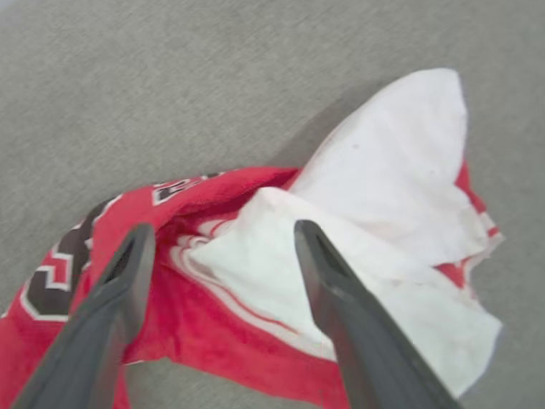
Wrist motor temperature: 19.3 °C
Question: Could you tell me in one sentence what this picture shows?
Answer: Two dark gripper fingers reach over a rumpled red and white piece of fabric with black patterned details, lying on a plain grey surface.

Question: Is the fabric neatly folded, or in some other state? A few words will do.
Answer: Crumpled and partly bunched up

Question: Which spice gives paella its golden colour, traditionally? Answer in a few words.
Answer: Saffron

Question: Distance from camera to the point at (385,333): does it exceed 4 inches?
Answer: no

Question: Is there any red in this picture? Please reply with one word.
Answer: Yes

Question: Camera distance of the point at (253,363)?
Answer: 7.8 inches

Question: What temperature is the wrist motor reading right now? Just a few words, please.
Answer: 19.3 °C

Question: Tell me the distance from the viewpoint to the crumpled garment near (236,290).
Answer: 6.6 inches

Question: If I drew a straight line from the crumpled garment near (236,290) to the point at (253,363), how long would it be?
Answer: 2.2 inches

